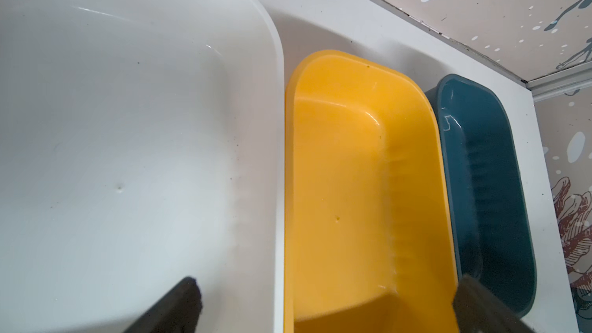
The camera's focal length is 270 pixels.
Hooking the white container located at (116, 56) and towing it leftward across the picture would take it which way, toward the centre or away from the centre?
away from the centre
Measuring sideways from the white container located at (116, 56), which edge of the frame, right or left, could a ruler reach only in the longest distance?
right
